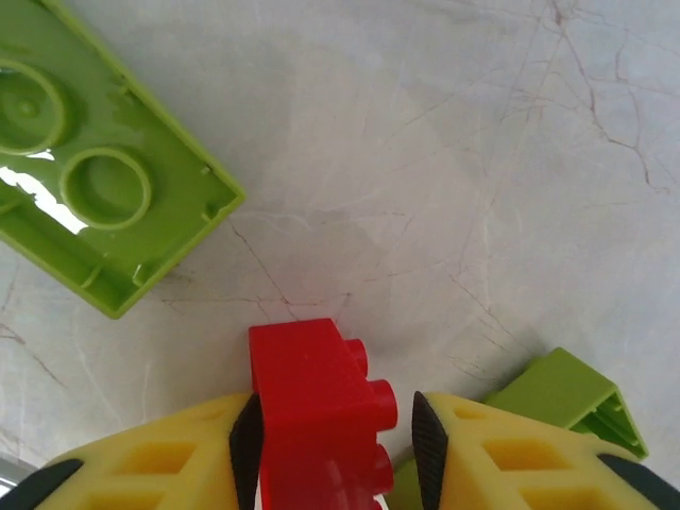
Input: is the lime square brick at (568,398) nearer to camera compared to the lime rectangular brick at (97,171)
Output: No
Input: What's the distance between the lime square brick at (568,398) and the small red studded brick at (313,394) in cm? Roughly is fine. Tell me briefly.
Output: About 7 cm.
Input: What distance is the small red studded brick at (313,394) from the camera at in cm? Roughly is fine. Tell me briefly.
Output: Estimated at 7 cm.
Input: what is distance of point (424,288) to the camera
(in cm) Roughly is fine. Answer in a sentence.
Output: That's 10 cm.
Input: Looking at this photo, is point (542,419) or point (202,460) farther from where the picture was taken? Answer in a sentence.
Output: Point (542,419) is further away.
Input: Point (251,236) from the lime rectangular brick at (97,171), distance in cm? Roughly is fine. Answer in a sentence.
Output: They're about 3 cm apart.
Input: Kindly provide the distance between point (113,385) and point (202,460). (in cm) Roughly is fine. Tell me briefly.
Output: Approximately 4 cm.
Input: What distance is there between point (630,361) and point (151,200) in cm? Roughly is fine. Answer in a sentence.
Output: They're about 15 cm apart.
